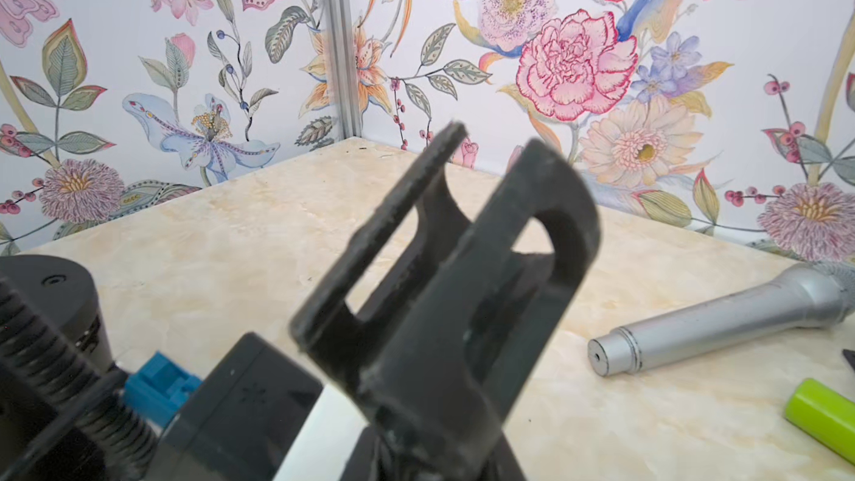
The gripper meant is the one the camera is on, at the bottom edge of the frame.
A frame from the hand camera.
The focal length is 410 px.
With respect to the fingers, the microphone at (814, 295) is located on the right.
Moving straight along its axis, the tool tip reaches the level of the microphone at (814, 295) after 21.0cm.
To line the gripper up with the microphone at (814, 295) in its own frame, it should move 30.9cm to the right and 11.0cm down.
